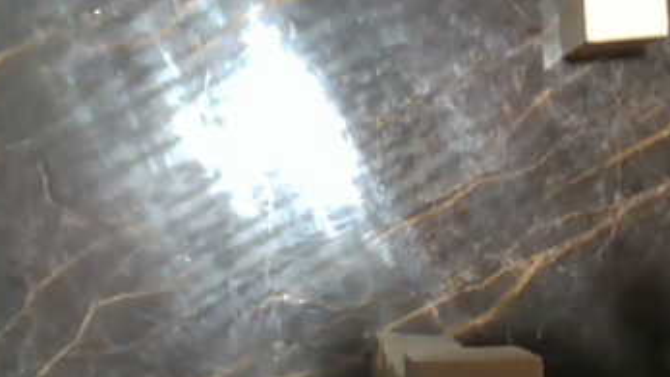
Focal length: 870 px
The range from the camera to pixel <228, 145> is 34 cm.
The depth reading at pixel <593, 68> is 34 cm.
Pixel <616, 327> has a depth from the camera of 34 cm.
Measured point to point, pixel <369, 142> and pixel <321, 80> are 3 cm apart.
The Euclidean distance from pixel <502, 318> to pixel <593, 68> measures 10 cm.
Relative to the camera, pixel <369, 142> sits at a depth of 34 cm.
